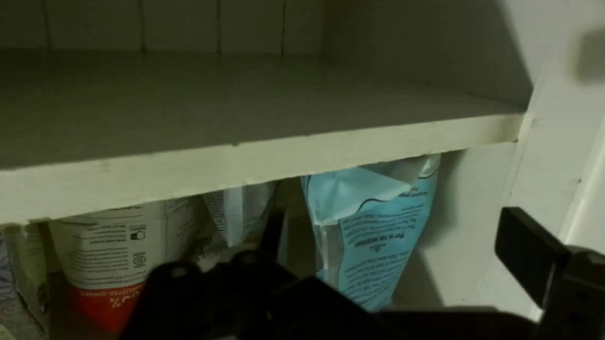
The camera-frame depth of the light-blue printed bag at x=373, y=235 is 26.2 cm.
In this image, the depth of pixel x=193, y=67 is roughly 34.2 cm.
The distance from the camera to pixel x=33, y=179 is 13.3 cm.
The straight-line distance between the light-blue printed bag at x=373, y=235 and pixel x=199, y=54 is 28.3 cm.
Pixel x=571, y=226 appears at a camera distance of 24.2 cm.
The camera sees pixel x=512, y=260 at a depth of 14.5 cm.
